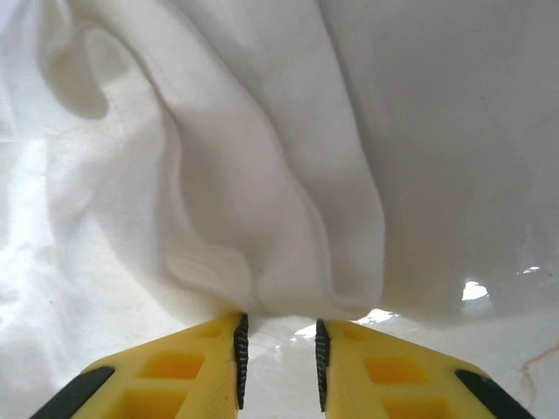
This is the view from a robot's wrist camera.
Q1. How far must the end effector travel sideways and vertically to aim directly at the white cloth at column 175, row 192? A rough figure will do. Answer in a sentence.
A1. Move the gripper 3 centimetres left and 3 centimetres up.

